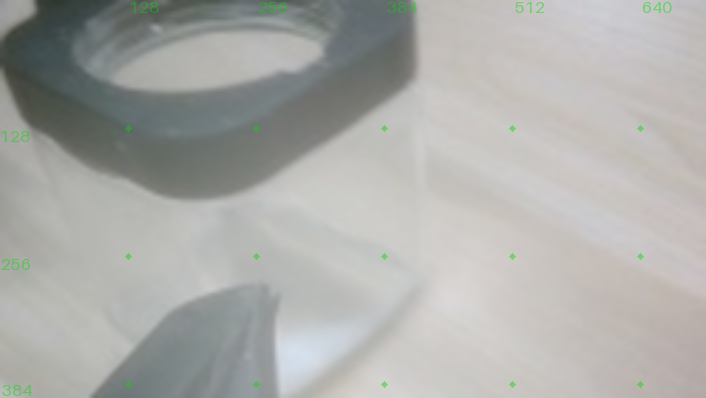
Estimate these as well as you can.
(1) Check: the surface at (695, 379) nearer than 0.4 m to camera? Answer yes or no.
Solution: yes
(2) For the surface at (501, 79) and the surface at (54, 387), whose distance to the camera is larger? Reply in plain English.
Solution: My answer is the surface at (501, 79).
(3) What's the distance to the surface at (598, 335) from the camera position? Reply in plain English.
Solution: Its depth is about 0.228 m.
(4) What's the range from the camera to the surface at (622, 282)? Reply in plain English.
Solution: 0.242 m.
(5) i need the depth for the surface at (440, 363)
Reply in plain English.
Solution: I'd say 0.226 m.
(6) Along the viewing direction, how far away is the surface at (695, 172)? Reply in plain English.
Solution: Depth: 0.280 m.
